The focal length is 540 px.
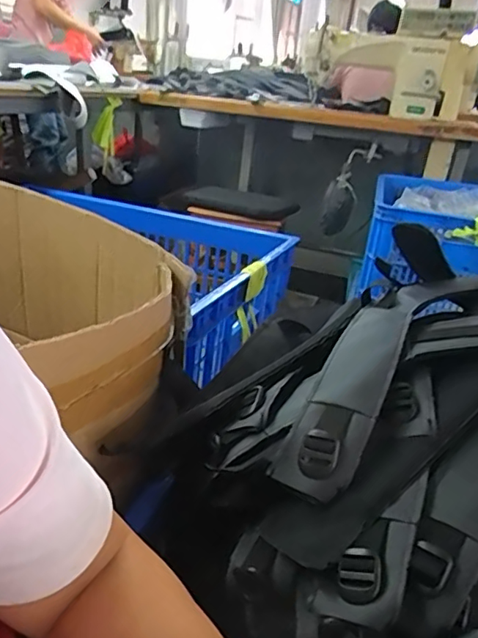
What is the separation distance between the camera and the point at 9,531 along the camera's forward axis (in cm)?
25.7

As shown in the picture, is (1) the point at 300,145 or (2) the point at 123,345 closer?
(2) the point at 123,345

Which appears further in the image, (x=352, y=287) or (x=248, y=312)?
(x=352, y=287)

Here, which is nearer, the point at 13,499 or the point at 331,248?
the point at 13,499

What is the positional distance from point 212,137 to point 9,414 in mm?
1879

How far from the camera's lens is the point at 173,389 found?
24.49 inches

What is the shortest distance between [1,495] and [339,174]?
1.729 metres

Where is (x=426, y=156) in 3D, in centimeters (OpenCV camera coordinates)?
(55.8, -47.7, 174.0)

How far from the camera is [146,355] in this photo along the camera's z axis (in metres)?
0.553

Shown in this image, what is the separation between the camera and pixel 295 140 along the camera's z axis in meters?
1.889

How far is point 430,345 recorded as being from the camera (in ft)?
1.838

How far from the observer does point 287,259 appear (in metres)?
1.297

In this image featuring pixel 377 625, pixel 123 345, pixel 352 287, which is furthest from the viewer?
pixel 352 287

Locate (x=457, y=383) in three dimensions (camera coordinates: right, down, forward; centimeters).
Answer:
(20.8, 6.3, 52.6)

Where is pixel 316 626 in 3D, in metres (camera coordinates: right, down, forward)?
(0.057, 0.227, 0.378)

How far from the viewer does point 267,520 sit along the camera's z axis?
1.416 feet

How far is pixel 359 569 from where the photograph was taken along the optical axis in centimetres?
38.8

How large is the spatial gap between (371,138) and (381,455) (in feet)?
4.896

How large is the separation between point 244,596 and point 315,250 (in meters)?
1.864

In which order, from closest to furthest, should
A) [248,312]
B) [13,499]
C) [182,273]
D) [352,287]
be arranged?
[13,499], [182,273], [248,312], [352,287]

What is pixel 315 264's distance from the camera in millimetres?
2233

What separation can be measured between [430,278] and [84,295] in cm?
48.9

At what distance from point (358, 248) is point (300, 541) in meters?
1.715
